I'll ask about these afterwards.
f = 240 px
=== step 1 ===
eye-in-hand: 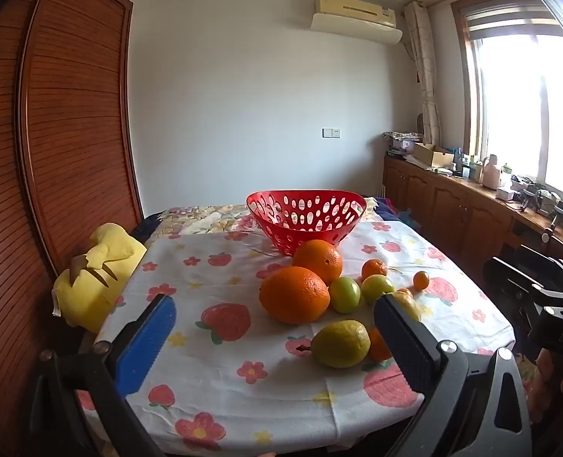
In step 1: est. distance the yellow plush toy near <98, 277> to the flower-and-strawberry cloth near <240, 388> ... 514 millimeters
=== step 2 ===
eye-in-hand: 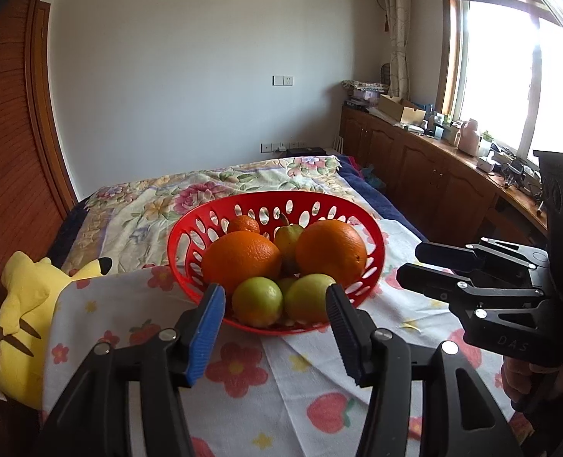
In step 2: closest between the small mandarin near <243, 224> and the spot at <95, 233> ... The small mandarin near <243, 224>
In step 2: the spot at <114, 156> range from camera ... 1546 millimeters
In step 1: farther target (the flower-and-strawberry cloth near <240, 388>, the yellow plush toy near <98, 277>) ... The yellow plush toy
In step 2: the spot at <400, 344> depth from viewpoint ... 69 millimeters
